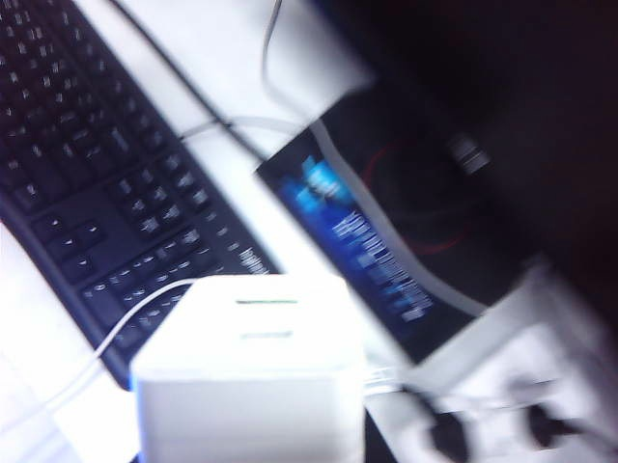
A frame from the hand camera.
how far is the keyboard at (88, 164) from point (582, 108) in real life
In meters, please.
~0.348 m
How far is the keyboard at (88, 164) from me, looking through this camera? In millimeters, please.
~355 mm
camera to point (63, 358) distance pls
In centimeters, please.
~31.8 cm
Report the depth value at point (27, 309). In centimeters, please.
~32.3 cm
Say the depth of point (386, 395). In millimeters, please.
~383 mm
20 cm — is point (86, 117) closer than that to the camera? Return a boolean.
False
